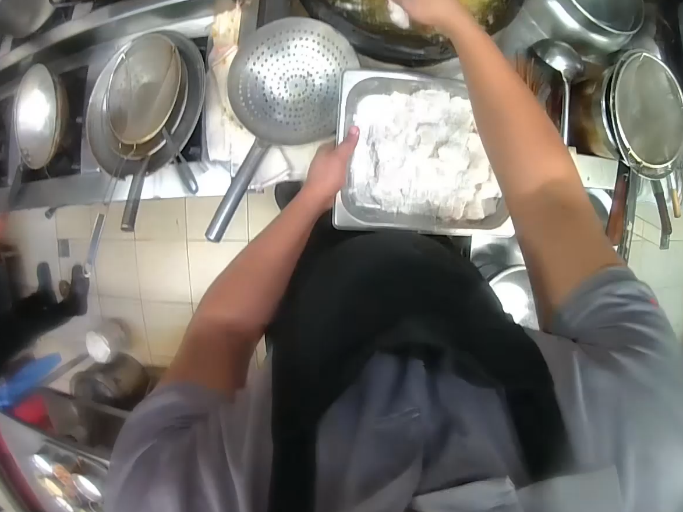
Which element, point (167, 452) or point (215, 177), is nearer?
point (167, 452)

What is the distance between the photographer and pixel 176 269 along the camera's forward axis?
1522mm

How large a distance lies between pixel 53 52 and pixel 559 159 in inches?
55.09

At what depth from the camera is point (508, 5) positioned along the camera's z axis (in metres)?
0.503

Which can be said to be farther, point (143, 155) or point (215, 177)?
point (215, 177)

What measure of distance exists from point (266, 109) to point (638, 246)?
1.994m

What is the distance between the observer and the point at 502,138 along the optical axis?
36.6cm

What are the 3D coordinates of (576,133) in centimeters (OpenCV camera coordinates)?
(53.0, -27.3, 64.6)

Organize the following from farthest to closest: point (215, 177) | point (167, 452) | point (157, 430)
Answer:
1. point (215, 177)
2. point (157, 430)
3. point (167, 452)

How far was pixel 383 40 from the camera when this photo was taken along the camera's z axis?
542 mm

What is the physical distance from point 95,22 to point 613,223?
1307mm

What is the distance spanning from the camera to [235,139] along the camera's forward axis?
67.3cm

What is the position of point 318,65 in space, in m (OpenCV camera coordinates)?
(-0.050, -0.388, 0.655)

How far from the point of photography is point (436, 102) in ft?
1.909

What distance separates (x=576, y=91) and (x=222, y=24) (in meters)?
0.828

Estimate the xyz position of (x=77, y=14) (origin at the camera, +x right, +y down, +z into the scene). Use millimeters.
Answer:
(-691, -596, 560)

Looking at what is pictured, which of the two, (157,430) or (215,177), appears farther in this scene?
(215,177)

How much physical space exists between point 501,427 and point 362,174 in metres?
0.500

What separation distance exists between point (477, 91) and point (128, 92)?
0.742 metres

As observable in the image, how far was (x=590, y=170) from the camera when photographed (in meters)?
0.683

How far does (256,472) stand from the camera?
0.188 m

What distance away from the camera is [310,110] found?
0.679 m

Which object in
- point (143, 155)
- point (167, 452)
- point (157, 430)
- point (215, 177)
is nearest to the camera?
point (167, 452)
